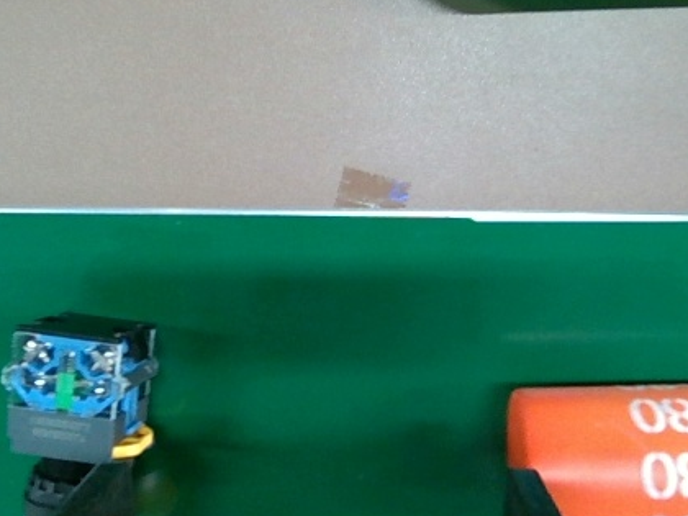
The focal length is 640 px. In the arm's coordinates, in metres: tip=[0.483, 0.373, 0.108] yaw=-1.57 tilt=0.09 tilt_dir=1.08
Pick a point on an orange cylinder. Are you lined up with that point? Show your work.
Orange cylinder: pixel (669, 466)
Going straight down, the gripper lands at: (343, 425)
Gap right in the image ≈ 0.091 m
Gap up in the image ≈ 0.001 m
Image right, in the arm's axes = (cos(yaw), sin(yaw)) = (cos(-1.57), sin(-1.57)) = (0.001, -1.000)
Image up, in the arm's axes = (-sin(yaw), cos(yaw)) = (1.000, 0.001)
Move = gap right * image right + gap up * image up = 0.091 * (0.001, -1.000) + 0.001 * (1.000, 0.001) = (0.001, -0.091) m
Goal = tip + move = (0.483, 0.373) + (0.001, -0.091) = (0.484, 0.282) m
Length of the move = sqrt(0.001^2 + (-0.091)^2) = 0.091 m
Lined up (within 0.02 m)? 0.091 >= 0.02, so no
